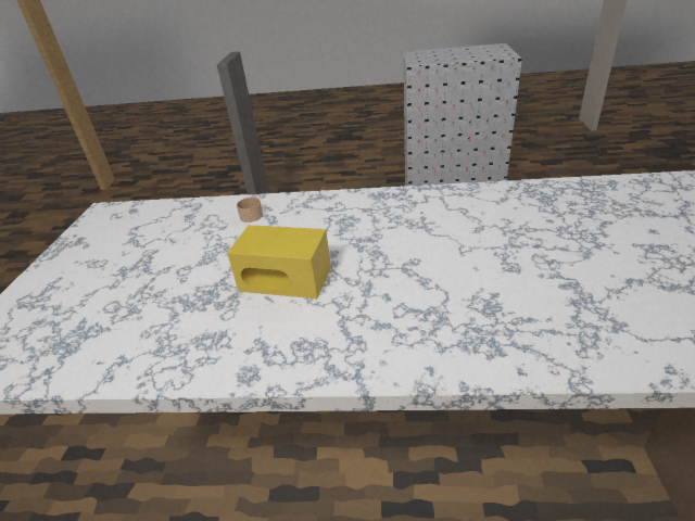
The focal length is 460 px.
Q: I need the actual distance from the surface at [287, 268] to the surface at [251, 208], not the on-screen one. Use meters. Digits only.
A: 0.245
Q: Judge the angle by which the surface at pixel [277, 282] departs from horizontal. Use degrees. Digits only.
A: 1
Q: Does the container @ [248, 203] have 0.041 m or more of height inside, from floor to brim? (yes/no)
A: No
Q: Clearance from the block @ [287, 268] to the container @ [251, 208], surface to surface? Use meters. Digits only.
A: 0.133
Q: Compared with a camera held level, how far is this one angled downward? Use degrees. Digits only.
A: 36
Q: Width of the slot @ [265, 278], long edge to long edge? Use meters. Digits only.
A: 0.036
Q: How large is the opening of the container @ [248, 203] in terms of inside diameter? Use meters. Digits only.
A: 0.042
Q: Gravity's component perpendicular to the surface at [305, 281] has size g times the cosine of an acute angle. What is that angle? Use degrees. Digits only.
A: 90
